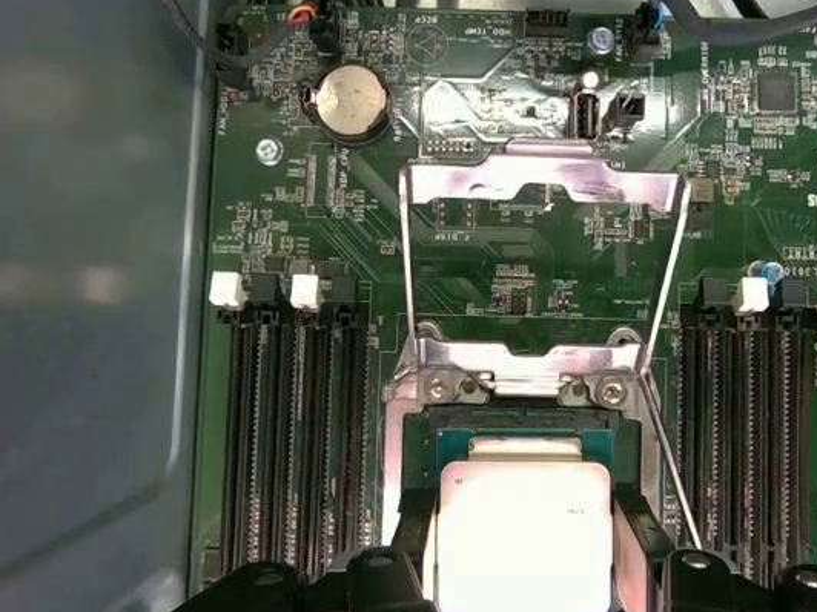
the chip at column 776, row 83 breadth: 0.01 m
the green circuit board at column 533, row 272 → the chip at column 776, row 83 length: 0.09 m
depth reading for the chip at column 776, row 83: 0.18 m
